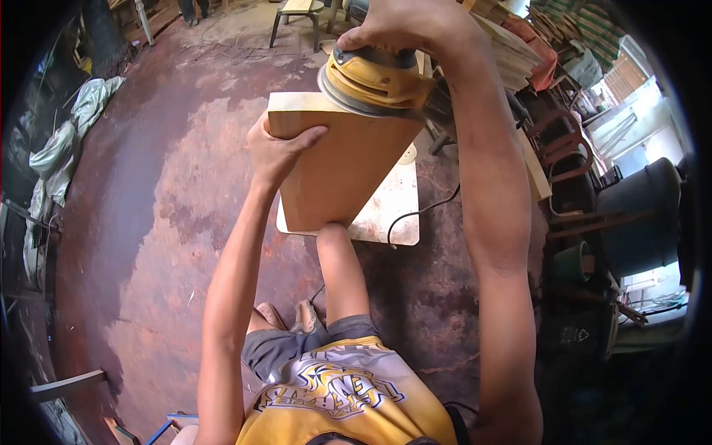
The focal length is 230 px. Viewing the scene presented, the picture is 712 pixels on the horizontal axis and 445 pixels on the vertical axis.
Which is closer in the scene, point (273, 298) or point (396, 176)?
point (396, 176)

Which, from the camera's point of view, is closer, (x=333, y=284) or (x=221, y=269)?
(x=221, y=269)

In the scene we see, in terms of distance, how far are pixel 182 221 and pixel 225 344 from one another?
3.455 feet

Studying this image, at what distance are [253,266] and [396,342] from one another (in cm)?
98.7

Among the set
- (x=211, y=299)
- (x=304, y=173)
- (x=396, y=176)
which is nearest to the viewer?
(x=211, y=299)

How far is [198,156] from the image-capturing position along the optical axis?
1.09 metres

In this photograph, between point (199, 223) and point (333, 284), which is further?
point (199, 223)

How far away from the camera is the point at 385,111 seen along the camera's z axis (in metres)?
0.24

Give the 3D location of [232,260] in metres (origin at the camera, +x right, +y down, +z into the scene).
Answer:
(-0.155, 0.036, 0.283)

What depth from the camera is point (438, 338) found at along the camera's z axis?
1135mm

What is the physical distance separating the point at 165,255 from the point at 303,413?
1.16 meters

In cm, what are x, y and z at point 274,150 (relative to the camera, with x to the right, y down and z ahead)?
(-9.3, -10.7, 27.0)

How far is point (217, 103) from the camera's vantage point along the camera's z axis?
1189 mm

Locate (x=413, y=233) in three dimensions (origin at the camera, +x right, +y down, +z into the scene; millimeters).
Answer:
(243, -1, 810)

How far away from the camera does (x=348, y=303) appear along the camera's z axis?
0.57m

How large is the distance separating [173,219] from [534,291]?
246.0cm

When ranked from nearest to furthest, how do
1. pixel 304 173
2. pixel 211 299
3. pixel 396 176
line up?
pixel 211 299
pixel 304 173
pixel 396 176

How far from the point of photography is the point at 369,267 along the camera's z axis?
112.1cm

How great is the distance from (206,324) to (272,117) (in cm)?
28.6

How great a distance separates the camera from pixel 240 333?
0.29m

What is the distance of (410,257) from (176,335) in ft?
4.28

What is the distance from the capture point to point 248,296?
0.30 metres

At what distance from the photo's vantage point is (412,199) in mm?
836
